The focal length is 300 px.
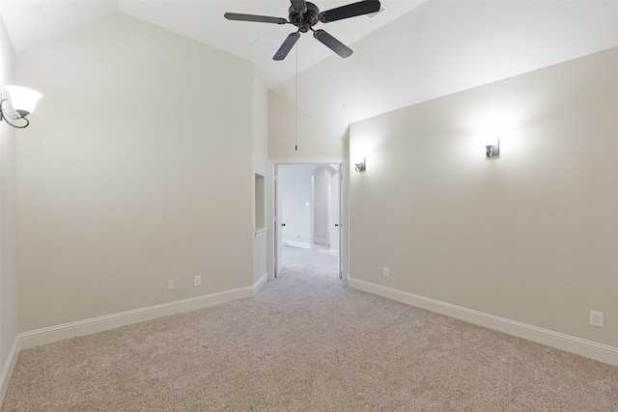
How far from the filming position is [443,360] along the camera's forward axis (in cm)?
256

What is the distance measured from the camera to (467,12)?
8.54 feet

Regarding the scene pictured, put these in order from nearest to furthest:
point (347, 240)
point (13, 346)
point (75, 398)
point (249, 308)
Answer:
point (75, 398) < point (13, 346) < point (249, 308) < point (347, 240)

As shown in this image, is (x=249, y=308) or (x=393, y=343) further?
(x=249, y=308)

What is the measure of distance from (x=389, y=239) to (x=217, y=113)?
9.60 ft

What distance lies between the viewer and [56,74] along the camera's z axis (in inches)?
112

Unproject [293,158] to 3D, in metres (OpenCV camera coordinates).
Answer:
(-0.27, -0.81, 5.04)

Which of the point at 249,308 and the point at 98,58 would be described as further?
the point at 249,308

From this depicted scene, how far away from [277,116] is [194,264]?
277 centimetres

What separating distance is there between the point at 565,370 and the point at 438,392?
117 cm

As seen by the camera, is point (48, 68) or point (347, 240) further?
point (347, 240)

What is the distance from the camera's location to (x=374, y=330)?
3.16 metres

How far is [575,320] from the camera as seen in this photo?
2.67 metres

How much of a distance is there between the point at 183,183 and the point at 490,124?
3567mm

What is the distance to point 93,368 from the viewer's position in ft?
7.98

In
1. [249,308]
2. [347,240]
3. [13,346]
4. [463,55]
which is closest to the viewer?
[13,346]

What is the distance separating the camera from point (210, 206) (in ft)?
12.6

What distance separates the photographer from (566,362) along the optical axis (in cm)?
252

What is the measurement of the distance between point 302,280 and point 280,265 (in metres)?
0.76

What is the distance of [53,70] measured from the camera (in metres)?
2.82

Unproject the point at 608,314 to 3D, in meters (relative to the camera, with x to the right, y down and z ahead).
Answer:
(2.54, 0.92, 2.51)

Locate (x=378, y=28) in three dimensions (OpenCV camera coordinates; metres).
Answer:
(0.73, -1.87, 3.11)

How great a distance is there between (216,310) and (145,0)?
3.47m
